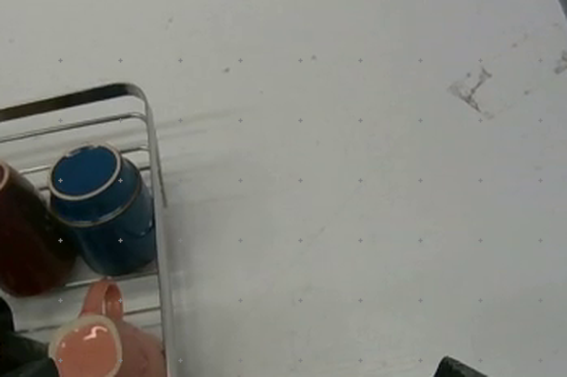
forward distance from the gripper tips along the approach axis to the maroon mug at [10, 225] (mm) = 212
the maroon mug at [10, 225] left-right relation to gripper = left
